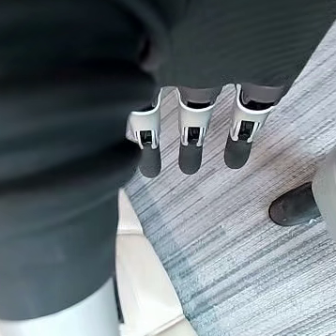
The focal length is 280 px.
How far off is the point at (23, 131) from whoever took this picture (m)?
0.045 m
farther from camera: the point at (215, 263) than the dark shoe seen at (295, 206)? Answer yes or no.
Yes
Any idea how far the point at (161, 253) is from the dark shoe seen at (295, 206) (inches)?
12.5 in
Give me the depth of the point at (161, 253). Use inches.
26.0 in
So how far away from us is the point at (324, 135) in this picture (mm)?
536 mm
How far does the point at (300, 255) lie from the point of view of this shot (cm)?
53.5 cm
